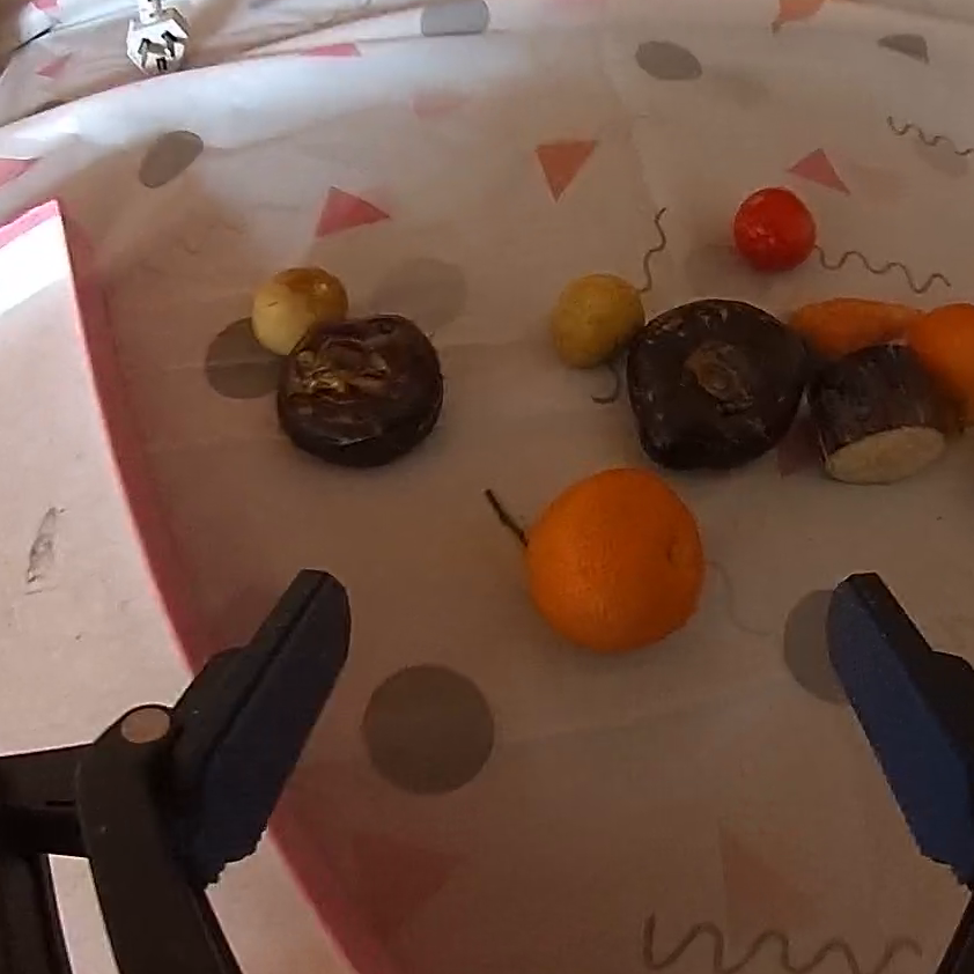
Taking x to grow rightward, would the offset dx = x_object - x_centre for the small red tomato-like fruit seen at (774,227) be positive or negative?

Positive

If someone pokes the left side of the small pale yellow-green round fruit seen at (297,305) from the camera's perspective, does it slide farther or closer with respect to the small red tomato-like fruit seen at (774,227)?

Closer

Working left-to-right across the frame, which of the round orange tangerine seen at (617,560) and the small pale yellow-green round fruit seen at (297,305) gets handled last, the small pale yellow-green round fruit seen at (297,305) or the round orange tangerine seen at (617,560)?

The round orange tangerine

If I tell someone to run a cable straight from the camera to one object, which needs more cable, the small red tomato-like fruit seen at (774,227) or the round orange tangerine seen at (617,560)?

The small red tomato-like fruit

Suppose the image is a map with north at the top. Is the round orange tangerine seen at (617,560) north of the small pale yellow-green round fruit seen at (297,305)?

No

